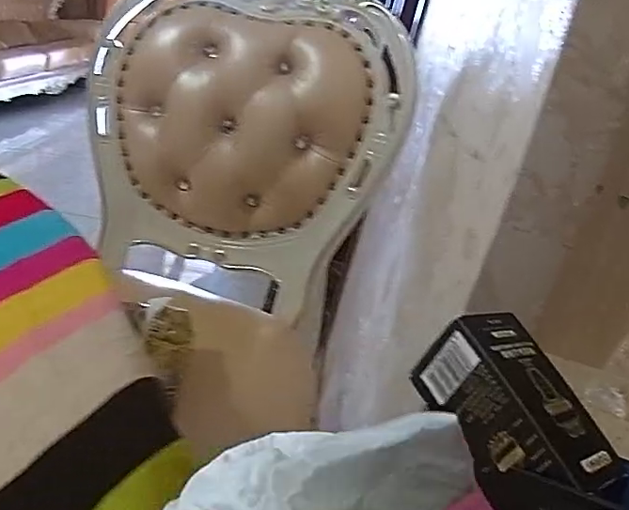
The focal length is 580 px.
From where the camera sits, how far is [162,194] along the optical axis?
98.2 centimetres

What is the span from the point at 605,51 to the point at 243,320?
0.667m

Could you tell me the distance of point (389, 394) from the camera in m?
0.637

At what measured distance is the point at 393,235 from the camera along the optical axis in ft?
3.009

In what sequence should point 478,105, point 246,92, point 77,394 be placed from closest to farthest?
1. point 77,394
2. point 478,105
3. point 246,92

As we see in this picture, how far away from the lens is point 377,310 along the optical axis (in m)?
0.885

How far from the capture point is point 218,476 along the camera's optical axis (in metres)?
0.113

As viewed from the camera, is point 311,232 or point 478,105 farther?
point 311,232

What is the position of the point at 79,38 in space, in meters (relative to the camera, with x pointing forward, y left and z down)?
(4.731, 2.051, -2.086)

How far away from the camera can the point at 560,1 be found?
379 mm

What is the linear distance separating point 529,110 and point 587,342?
0.600 ft

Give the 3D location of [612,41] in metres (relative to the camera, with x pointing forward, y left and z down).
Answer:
(0.351, -0.204, -0.162)

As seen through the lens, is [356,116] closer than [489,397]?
No

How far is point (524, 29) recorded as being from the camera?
46.8 cm

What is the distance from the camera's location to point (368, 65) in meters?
0.897

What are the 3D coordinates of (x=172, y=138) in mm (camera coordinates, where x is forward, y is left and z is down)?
(934, 230, -201)

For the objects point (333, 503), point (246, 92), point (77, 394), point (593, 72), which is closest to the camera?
point (333, 503)

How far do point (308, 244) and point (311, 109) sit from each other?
0.741 ft

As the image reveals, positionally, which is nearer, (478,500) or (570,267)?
(478,500)

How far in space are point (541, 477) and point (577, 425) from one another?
0.094 feet

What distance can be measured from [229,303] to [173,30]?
0.476 m

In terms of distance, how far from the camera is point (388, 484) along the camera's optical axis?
0.115 meters

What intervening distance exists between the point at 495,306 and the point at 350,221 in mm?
521
